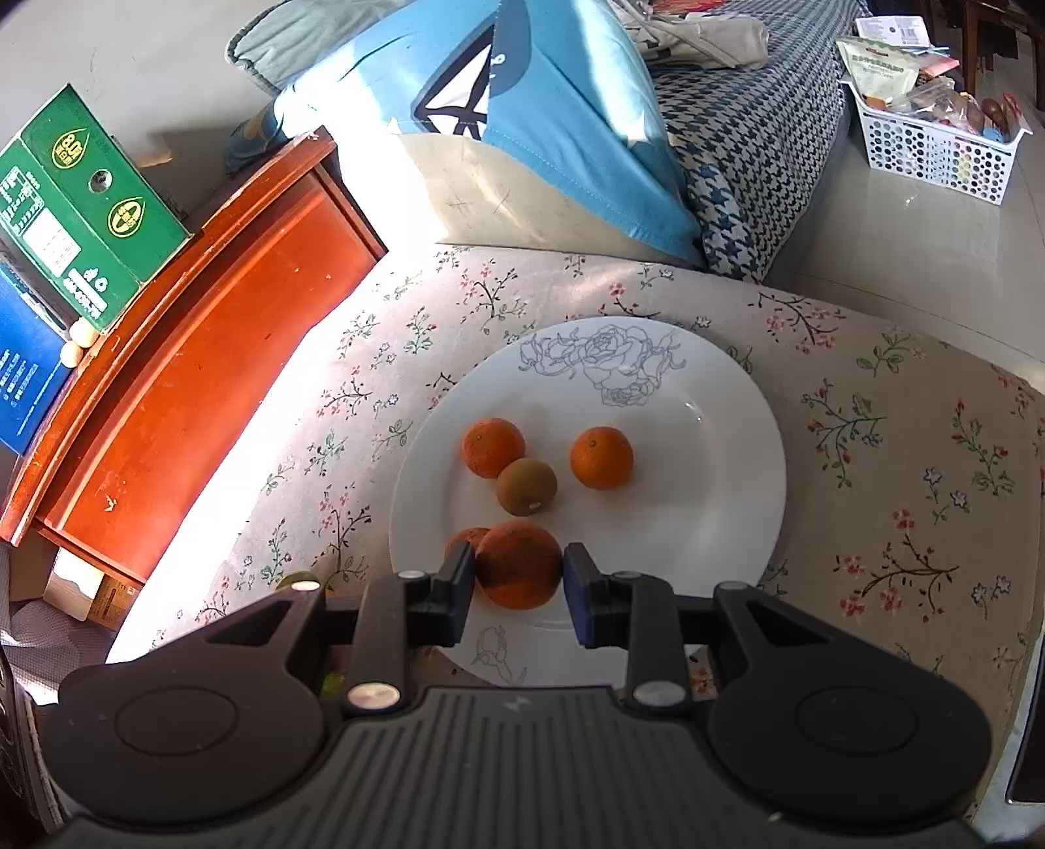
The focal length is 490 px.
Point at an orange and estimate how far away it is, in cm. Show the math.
Position in the image: (600, 455)
Edge pixels: (570, 458), (633, 458)
Apparent size = 633 − 570 = 63 px
Physical size ≈ 2.9 cm
Depth = focal length × physical size / apparent size = 490 × 2.9 / 63 = 22.6 cm
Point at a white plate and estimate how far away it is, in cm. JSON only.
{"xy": [698, 517], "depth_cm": 20.2}
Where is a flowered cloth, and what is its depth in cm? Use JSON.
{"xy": [912, 531], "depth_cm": 15.6}
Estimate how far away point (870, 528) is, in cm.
16.7
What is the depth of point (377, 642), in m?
0.07
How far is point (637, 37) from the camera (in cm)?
35.4
